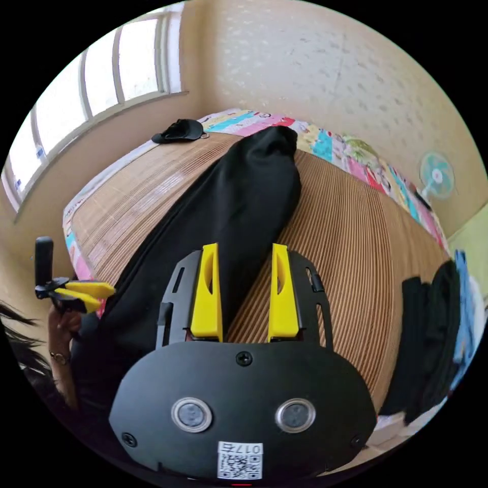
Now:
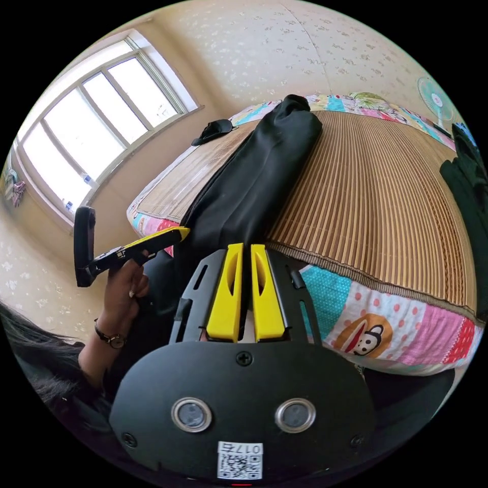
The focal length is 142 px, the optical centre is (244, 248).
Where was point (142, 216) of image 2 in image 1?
[73, 242]
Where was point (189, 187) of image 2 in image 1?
[121, 230]
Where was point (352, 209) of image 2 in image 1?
hidden
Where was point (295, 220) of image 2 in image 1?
hidden
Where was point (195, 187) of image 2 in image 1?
[127, 237]
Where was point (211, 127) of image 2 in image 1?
[179, 126]
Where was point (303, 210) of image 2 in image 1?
hidden
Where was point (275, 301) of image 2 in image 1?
moved
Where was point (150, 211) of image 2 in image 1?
[80, 241]
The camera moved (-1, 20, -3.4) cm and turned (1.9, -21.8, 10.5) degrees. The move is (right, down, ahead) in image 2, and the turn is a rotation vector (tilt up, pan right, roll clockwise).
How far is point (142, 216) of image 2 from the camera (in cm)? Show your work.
Match in image 1: (73, 242)
Lens distortion: too large to triangulate
Estimated depth ≈ 45.6 cm
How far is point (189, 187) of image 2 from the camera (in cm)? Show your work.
Match in image 1: (121, 230)
Lens distortion: too large to triangulate
Estimated depth ≈ 39.4 cm
